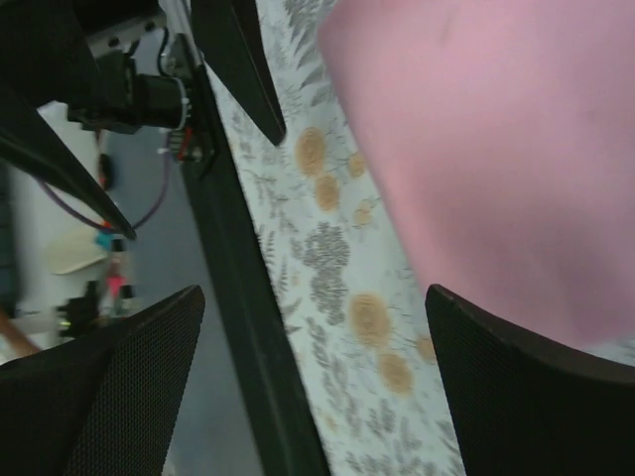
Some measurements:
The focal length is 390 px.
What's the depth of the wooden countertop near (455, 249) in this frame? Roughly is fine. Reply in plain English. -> No wooden countertop in view, so I can't say.
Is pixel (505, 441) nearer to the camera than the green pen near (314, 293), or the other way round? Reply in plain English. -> I can't spot any green pen.
